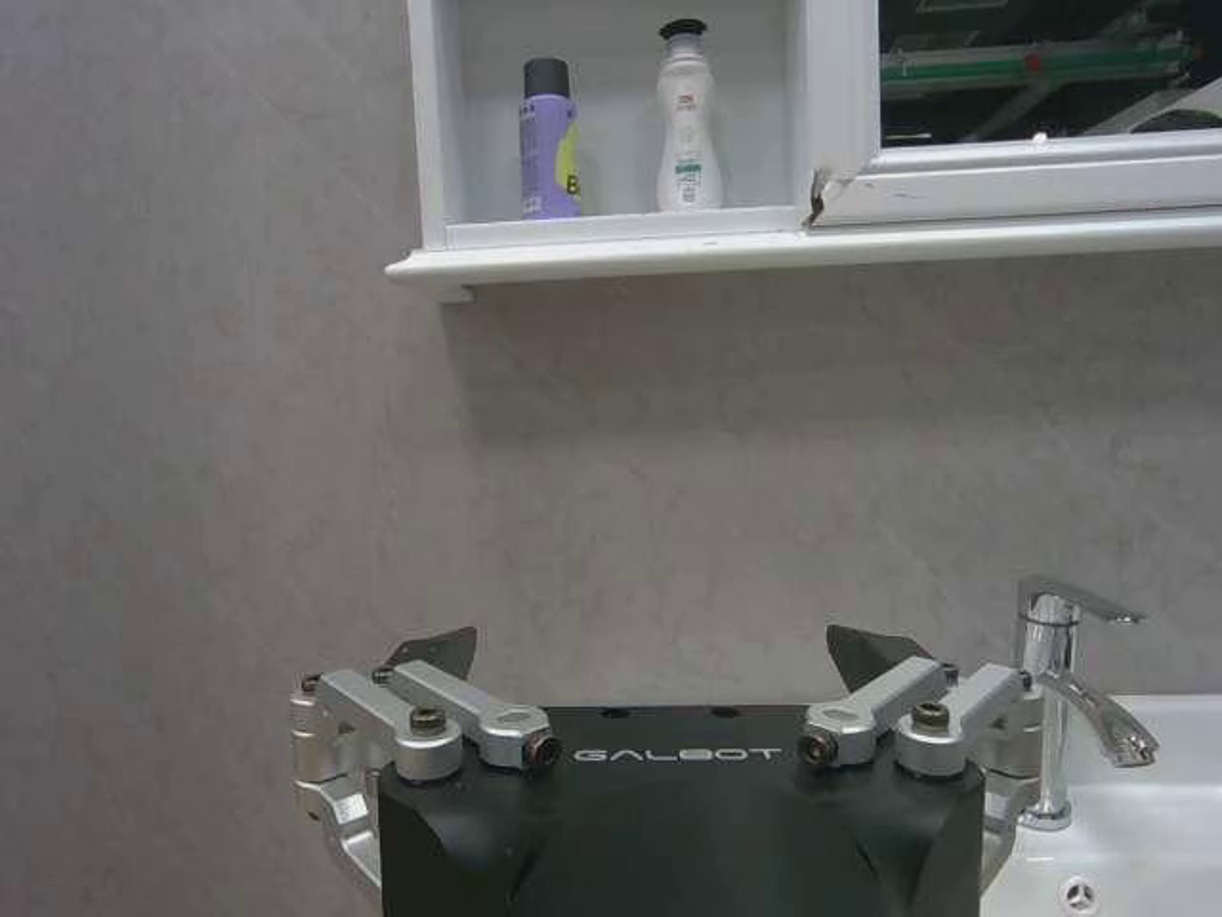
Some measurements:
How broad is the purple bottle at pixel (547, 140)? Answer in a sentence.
I'd say 35 mm.
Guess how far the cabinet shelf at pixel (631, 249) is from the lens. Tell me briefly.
Somewhere near 516 mm.
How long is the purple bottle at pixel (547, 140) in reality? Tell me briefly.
Probably 120 mm.
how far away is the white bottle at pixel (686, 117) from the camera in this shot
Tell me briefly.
Approximately 558 mm.
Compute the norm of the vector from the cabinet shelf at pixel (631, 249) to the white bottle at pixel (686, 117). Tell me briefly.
Looks like 126 mm.
